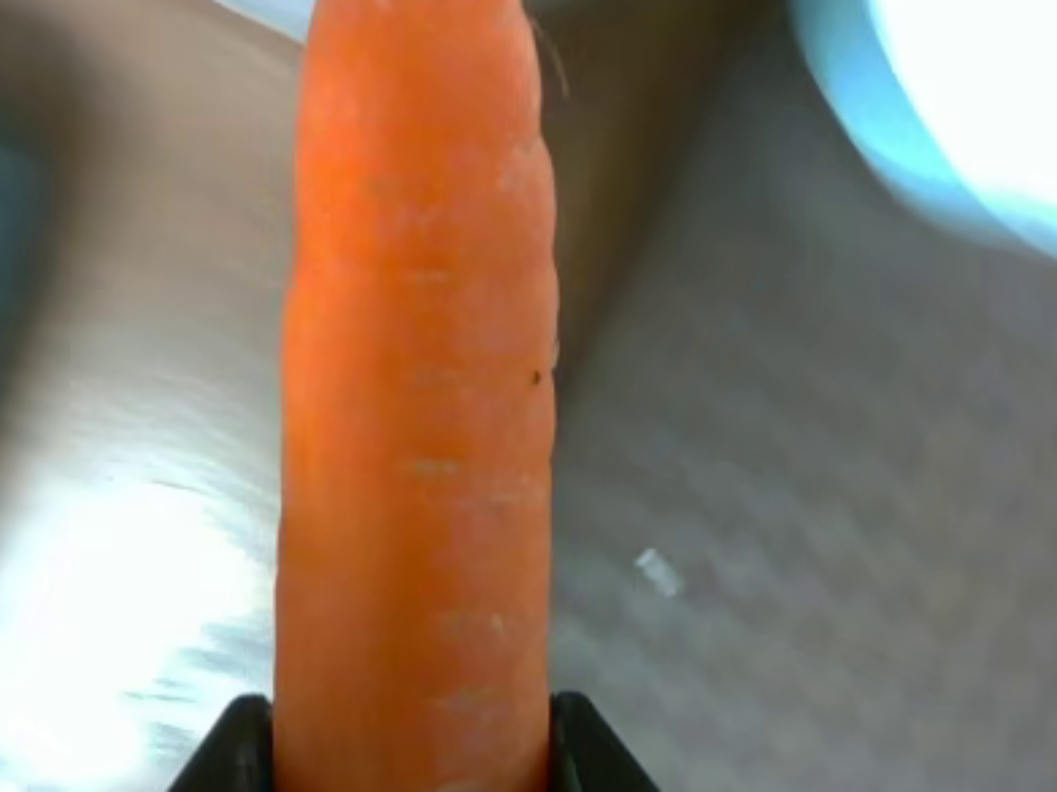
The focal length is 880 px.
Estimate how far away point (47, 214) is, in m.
0.195
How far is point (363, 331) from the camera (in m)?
0.077
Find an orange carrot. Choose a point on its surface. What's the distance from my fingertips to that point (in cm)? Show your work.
Where the fingertips would meet: pixel (413, 741), depth ≈ 9.5 cm
Orange carrot: pixel (420, 317), depth ≈ 7.7 cm
Ahead = object depth - fingertip depth = 7.7 - 9.5 = -1.8 cm
Right of the fingertips ≈ 0.1 cm
Down from the fingertips ≈ -4.4 cm
Distance = sqrt(ahead^2 + right^2 + down^2) = sqrt((-1.8)^2 + 0.1^2 + (-4.4)^2) = 4.8 cm
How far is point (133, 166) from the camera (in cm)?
19.6
